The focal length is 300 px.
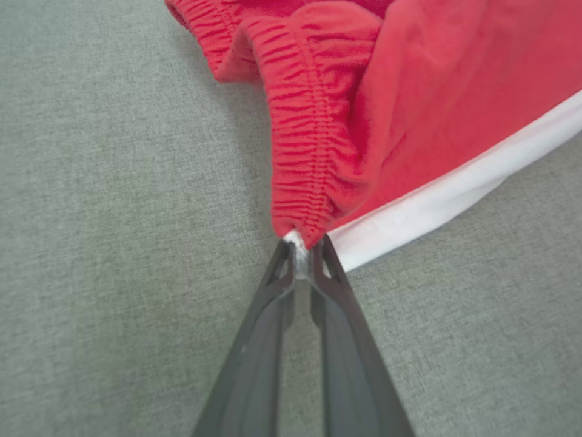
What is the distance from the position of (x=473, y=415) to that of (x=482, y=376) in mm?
14

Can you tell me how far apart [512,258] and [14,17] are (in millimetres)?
278

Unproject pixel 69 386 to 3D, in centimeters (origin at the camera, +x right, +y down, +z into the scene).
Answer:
(-6.7, 5.1, 8.9)

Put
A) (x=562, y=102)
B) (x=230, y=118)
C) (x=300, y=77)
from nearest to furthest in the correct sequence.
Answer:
(x=300, y=77) < (x=230, y=118) < (x=562, y=102)

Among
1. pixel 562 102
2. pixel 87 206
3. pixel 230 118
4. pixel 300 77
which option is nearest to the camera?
pixel 300 77

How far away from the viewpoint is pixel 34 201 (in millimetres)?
108

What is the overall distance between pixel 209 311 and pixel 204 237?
0.026 m

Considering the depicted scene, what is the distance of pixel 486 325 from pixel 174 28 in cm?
20.2

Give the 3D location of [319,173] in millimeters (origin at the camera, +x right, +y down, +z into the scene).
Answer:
(9, -14, 91)

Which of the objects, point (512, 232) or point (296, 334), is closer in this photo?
point (296, 334)

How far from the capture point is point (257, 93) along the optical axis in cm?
13.7

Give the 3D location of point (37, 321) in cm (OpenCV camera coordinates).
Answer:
(-8.0, 3.3, 9.4)

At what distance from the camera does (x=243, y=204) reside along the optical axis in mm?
115

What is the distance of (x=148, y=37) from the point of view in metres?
0.150

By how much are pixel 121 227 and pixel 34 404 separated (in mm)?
58

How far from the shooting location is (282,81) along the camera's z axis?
89mm

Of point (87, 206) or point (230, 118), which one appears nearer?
point (87, 206)

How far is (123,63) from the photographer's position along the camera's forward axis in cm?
14.0

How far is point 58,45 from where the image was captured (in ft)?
0.468

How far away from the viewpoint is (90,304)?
0.318ft

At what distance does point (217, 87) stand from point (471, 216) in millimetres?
128

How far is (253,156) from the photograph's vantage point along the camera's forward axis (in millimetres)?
123

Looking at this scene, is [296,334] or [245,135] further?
[245,135]
